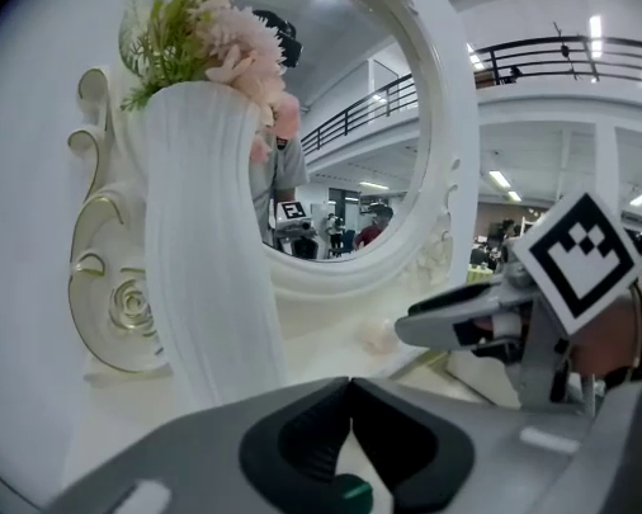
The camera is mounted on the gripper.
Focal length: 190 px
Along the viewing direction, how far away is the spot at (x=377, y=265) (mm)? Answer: 290
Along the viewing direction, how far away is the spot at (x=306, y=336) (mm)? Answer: 245
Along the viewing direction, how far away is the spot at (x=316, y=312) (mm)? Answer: 246
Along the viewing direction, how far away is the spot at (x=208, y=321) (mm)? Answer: 99
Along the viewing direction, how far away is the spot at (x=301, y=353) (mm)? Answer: 224
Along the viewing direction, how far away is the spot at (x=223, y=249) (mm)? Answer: 105
